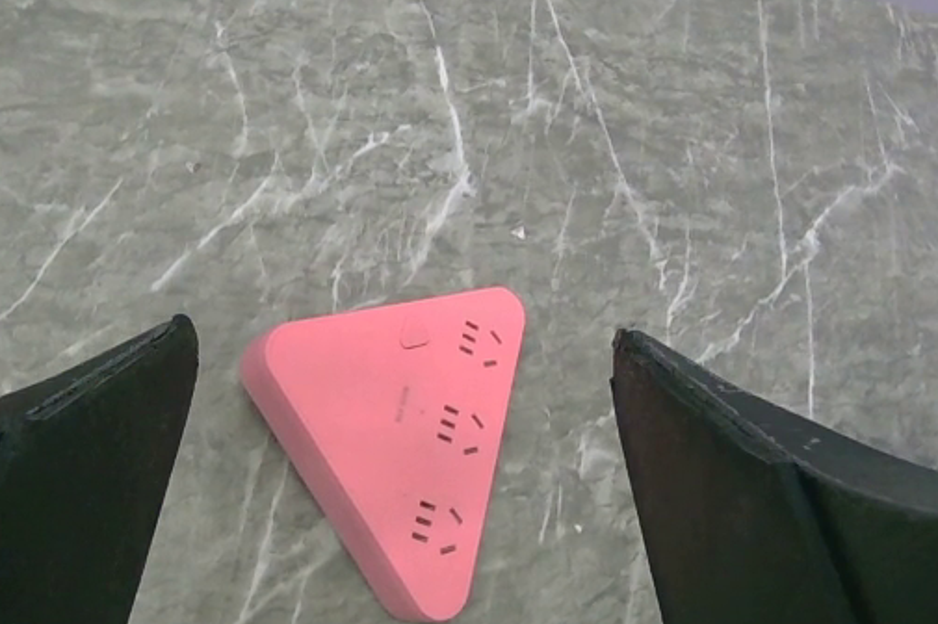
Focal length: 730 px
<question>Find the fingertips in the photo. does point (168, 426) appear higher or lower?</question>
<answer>Lower.</answer>
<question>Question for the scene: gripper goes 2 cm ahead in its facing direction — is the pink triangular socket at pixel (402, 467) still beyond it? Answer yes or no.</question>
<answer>Yes.</answer>
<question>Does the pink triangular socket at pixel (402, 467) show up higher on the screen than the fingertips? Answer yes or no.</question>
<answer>No.</answer>
